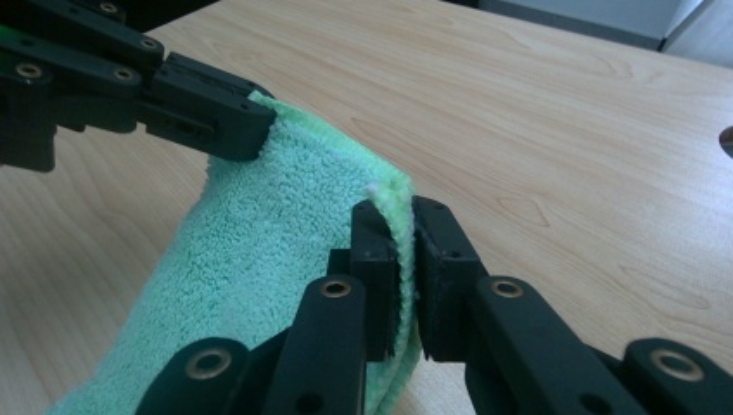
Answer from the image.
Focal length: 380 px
<question>ok so the spot at pixel (78, 63) and the spot at pixel (509, 263), which one is further away from the camera in this shot</question>
<answer>The spot at pixel (509, 263).</answer>
<question>ok so the spot at pixel (208, 286) and the spot at pixel (474, 45), which one is further away from the camera in this shot</question>
<answer>The spot at pixel (474, 45).</answer>
<question>Find the depth of the spot at pixel (215, 132). [inches] Don't use digits.</question>
<answer>Five inches.</answer>
<question>what is distance of the spot at pixel (64, 118) to the camera
[inches] Don't use digits.</question>
<answer>Four inches.</answer>
